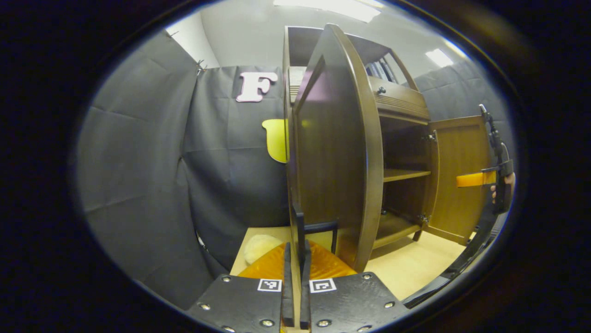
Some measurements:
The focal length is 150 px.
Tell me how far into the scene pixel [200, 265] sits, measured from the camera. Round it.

52 cm.

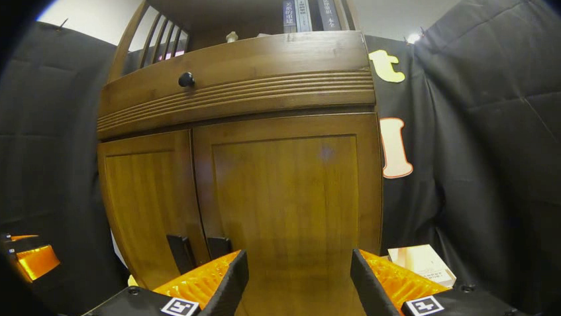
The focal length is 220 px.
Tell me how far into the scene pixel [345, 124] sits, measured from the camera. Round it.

26 cm.

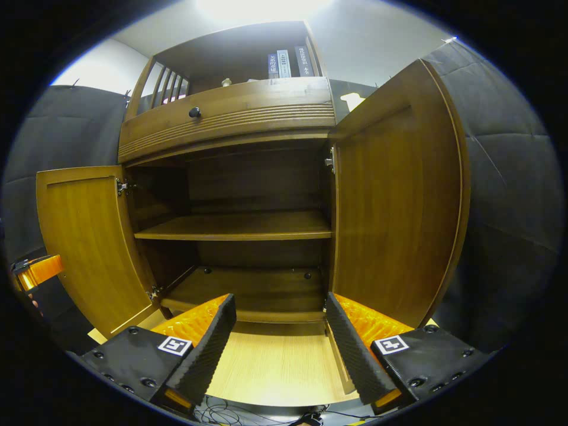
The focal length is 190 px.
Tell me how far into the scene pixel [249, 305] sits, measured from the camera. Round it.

54 cm.

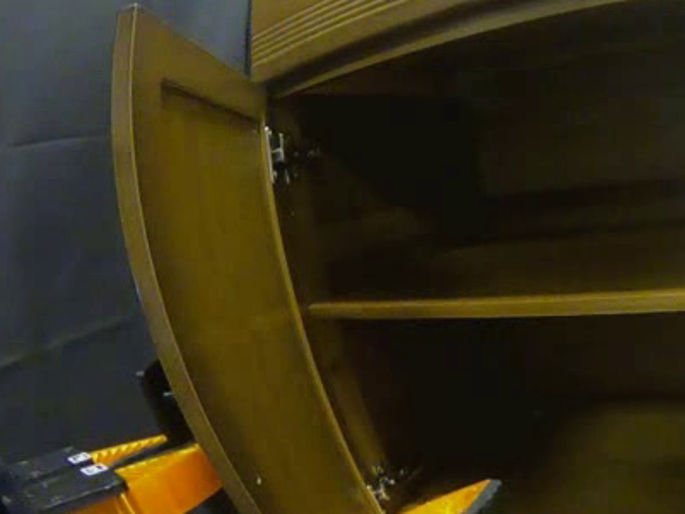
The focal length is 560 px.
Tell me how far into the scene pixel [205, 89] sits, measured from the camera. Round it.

44 cm.

